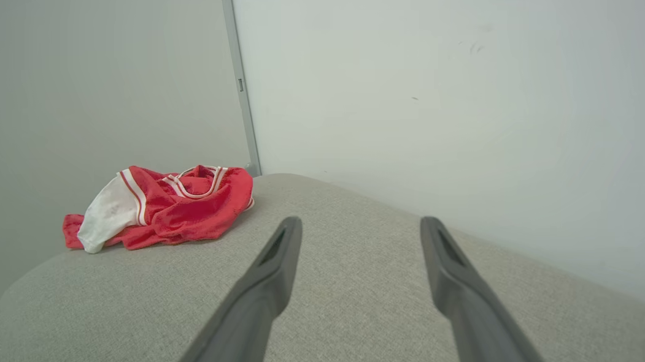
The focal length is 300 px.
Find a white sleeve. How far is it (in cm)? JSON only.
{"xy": [112, 210], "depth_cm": 41.9}
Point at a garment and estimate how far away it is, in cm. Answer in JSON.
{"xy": [170, 209], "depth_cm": 40.7}
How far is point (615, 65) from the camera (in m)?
0.387
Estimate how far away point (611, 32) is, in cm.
37.7
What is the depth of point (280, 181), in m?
0.632
